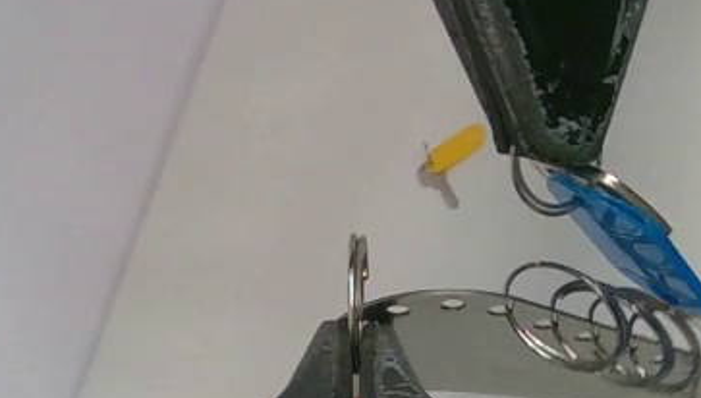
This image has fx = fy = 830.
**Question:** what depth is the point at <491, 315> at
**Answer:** Looks like 142 mm.

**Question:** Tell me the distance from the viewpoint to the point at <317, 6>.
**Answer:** About 804 mm.

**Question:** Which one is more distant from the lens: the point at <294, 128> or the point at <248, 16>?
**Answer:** The point at <248, 16> is further away.

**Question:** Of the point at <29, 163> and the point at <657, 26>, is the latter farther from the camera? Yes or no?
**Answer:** no

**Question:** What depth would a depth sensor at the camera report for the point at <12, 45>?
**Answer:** Estimated at 781 mm.

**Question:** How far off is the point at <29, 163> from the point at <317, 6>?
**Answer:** About 309 mm, straight-line.

